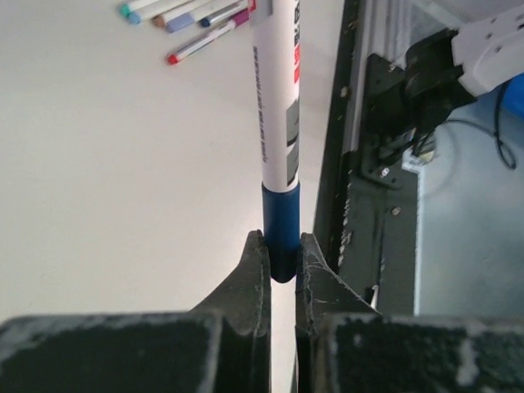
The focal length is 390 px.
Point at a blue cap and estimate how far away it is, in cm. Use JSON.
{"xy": [177, 24], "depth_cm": 42.6}
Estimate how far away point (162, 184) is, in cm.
38.3
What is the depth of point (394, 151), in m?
0.524
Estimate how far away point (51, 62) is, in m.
0.360
